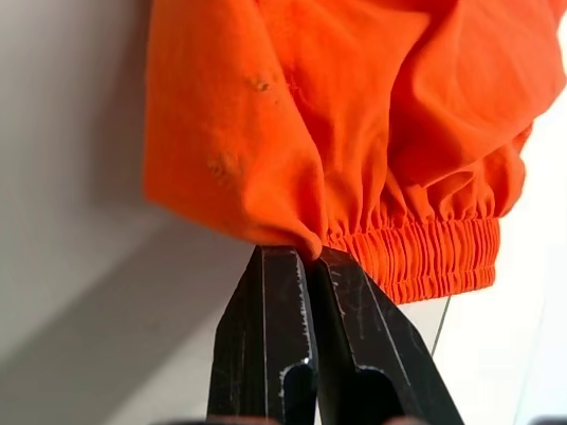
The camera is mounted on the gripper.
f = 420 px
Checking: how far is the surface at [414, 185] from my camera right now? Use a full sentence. The photo places the surface at [414, 185] at a depth of 4.7 inches.
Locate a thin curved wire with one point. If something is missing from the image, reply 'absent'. absent
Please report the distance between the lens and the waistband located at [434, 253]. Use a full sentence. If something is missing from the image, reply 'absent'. The distance between the camera and the waistband located at [434, 253] comes out to 4.8 inches.
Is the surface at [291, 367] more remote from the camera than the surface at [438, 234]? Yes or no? No
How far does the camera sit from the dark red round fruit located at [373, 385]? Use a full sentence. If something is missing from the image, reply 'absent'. absent
